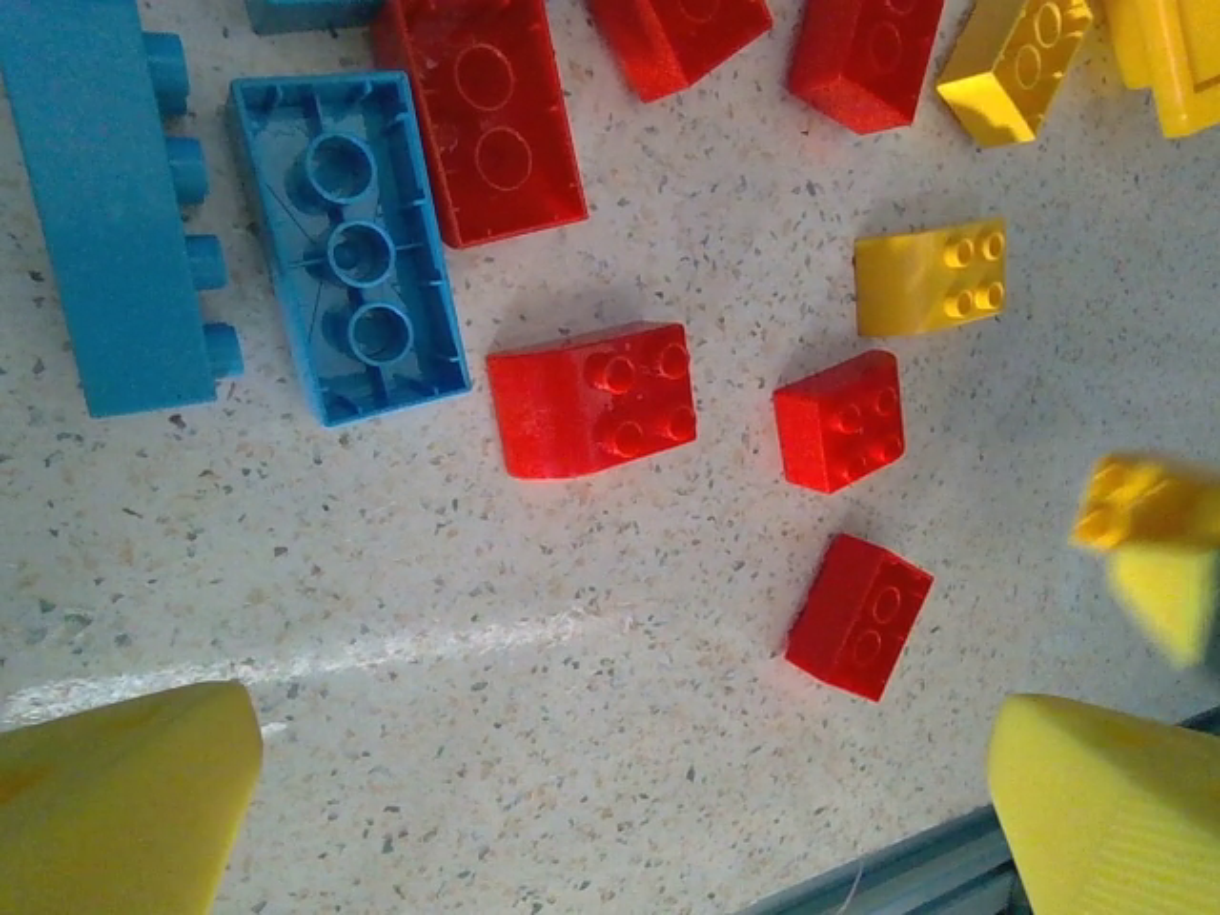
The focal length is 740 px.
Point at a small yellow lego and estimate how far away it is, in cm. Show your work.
Location: (938, 277)
Endpoints: (924, 233), (938, 327)
Size in pixels = √((938 − 924)² + (327 − 233)²) = 95 px
True size ≈ 3.0 cm
Depth = focal length × true size / size in pixels = 740 × 3.0 / 95 = 23.4 cm
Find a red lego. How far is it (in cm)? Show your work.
Location: (591, 401)
Endpoints: (499, 423), (688, 381)
Size in pixels = √((688 − 499)² + (423 − 381)²) = 194 px
True size ≈ 4.9 cm
Depth = focal length × true size / size in pixels = 740 × 4.9 / 194 = 18.7 cm
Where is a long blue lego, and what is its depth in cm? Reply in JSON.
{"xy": [90, 81], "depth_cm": 11.2}
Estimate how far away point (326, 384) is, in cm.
15.1
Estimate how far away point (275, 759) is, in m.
0.176
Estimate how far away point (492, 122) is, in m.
0.153
